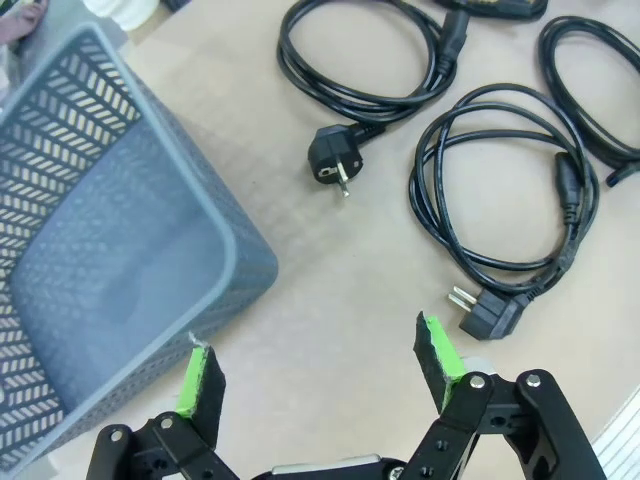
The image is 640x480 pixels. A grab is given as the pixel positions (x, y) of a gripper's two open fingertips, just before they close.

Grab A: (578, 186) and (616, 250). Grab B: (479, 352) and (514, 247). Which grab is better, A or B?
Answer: B

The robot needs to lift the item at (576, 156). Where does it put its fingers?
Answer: [[542, 213], [582, 280]]

